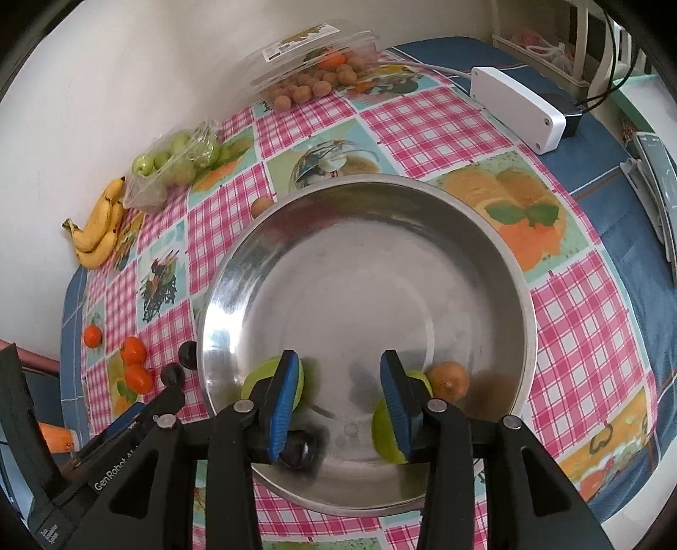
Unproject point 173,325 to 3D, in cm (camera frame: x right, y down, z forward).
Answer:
(-18.2, 3.8, 24.5)

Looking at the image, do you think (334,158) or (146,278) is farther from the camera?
(146,278)

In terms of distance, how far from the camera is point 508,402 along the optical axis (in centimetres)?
11.2

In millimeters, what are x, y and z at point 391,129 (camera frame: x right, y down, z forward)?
(56, -168, 230)

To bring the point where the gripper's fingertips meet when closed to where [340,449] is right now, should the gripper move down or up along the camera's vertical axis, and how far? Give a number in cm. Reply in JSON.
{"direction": "down", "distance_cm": 7.6}

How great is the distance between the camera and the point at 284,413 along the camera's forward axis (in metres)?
0.080

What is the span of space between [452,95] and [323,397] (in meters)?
0.345

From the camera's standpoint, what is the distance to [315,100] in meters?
0.290

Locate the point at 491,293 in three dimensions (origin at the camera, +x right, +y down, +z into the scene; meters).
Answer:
(0.099, 0.002, 0.146)

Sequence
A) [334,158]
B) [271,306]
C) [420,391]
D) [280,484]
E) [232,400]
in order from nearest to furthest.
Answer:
[420,391], [280,484], [232,400], [271,306], [334,158]

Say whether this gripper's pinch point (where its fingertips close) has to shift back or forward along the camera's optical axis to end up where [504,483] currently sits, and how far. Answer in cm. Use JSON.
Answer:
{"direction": "back", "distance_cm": 8.6}

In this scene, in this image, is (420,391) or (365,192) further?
(365,192)

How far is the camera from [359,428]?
16.1 cm

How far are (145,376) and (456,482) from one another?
11.88 inches

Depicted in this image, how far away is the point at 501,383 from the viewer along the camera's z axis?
12.6 centimetres

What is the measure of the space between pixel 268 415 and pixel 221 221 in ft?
0.822

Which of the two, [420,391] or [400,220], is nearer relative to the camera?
[420,391]

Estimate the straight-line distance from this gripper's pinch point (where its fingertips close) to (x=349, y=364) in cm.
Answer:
5.2

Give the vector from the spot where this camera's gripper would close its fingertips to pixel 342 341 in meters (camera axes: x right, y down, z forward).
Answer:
(0.002, 0.000, 0.055)

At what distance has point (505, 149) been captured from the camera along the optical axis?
185 millimetres

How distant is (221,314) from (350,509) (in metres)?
0.173

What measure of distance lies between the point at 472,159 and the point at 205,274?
0.289 m

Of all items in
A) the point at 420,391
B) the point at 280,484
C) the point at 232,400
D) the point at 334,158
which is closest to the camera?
the point at 420,391

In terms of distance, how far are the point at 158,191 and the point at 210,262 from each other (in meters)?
0.175

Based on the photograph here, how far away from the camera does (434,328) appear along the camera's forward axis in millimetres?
166

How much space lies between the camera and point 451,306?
6.51 inches

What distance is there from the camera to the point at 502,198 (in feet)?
0.573
